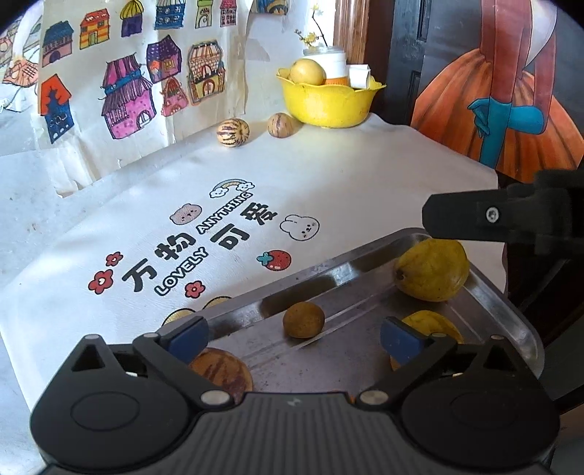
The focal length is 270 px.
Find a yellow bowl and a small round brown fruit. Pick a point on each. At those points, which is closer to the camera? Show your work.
Yellow bowl: pixel (333, 106), depth ≈ 42.3 cm
Small round brown fruit: pixel (305, 317), depth ≈ 18.8 cm
Comparison: 18.8 < 42.3
Closer to the camera: small round brown fruit
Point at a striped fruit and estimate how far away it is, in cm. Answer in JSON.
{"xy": [232, 130], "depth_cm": 38.7}
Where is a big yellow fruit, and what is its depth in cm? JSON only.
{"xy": [430, 271], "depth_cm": 19.2}
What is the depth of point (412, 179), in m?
0.371
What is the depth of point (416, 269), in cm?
19.9
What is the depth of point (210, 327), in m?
0.191
